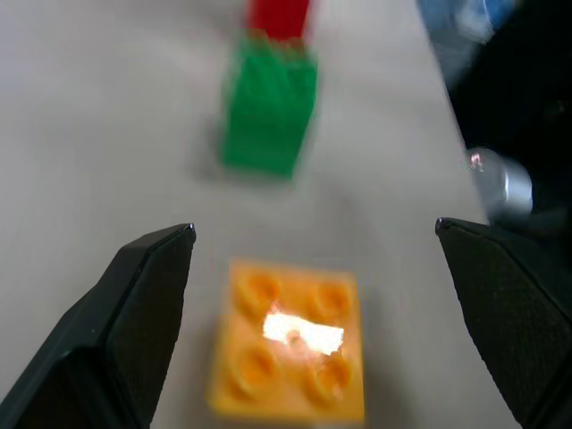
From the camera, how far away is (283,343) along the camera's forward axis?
0.279ft

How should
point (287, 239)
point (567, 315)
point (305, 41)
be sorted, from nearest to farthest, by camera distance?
point (567, 315), point (287, 239), point (305, 41)

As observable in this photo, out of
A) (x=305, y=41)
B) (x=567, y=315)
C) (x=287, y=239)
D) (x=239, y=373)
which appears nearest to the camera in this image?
(x=567, y=315)

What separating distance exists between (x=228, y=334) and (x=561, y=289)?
0.222ft

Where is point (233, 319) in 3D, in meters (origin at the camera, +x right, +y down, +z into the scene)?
(-0.013, 0.026, 0.085)

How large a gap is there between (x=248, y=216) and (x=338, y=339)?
0.056 m

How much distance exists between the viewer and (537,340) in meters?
0.062

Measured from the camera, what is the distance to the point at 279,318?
3.47 inches

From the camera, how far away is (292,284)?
0.307 ft

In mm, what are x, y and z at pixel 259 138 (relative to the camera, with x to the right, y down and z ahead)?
(-10, -28, 128)

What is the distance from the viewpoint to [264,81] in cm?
12.3

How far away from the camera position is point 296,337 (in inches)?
3.42

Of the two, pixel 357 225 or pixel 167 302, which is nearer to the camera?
pixel 167 302

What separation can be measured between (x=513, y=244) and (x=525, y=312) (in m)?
0.015

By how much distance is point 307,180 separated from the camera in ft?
0.469

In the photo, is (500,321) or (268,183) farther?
(268,183)

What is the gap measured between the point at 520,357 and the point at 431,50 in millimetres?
207

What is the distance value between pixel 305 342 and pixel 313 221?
0.180 ft

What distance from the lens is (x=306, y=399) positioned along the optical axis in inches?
3.14

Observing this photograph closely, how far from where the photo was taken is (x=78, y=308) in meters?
0.062

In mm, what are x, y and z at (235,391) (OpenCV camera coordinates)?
(-11, 40, 78)

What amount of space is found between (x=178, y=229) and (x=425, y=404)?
8.3 cm

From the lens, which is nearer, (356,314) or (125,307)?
(125,307)
